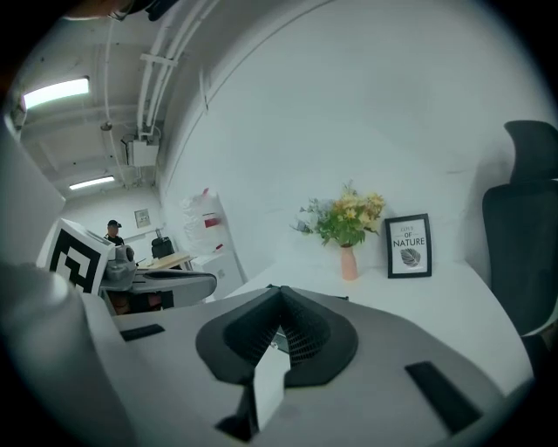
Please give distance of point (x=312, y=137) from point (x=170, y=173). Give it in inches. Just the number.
104.4

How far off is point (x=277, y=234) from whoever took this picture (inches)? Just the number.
27.7

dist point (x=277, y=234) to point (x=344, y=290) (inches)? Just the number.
16.6

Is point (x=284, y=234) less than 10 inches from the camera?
No

